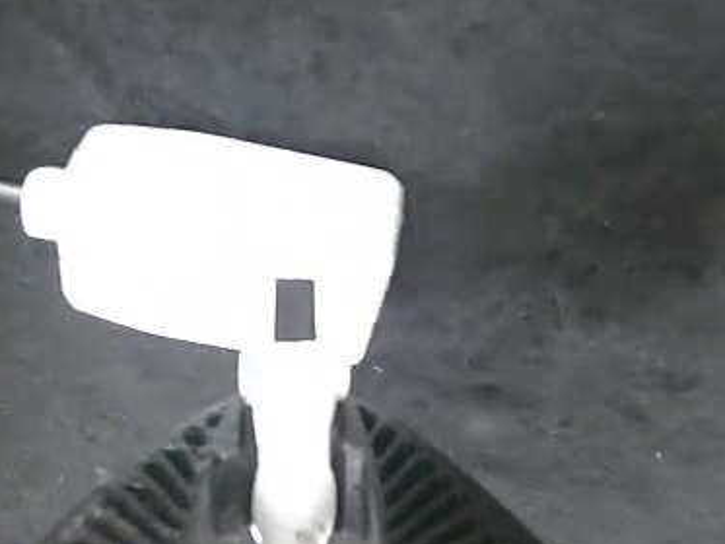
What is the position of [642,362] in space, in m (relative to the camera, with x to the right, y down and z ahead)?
(0.051, 0.017, 0.163)

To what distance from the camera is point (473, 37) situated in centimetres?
12.2

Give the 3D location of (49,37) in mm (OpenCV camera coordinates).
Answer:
(-45, -34, 129)

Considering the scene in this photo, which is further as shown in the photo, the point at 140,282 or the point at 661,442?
the point at 661,442

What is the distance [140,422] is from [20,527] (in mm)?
65

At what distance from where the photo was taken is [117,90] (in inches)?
5.27

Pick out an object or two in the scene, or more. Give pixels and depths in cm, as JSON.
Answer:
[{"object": "white two-prong plug", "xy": [294, 486], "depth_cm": 12.5}, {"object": "white outlet socket", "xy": [222, 236], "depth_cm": 13.1}]

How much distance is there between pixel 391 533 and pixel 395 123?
6.1 cm

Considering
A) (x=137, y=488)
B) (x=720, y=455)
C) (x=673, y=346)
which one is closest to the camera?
(x=137, y=488)

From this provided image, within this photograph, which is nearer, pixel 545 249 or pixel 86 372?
pixel 545 249

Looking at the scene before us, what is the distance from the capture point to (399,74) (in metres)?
0.127

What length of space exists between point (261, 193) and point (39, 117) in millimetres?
38

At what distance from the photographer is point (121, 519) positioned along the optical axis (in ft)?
0.332

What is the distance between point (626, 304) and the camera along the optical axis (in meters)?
0.153

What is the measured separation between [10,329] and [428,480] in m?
0.103

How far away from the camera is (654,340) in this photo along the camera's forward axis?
15.8cm

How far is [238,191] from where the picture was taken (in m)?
0.132

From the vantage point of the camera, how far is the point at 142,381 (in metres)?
0.183
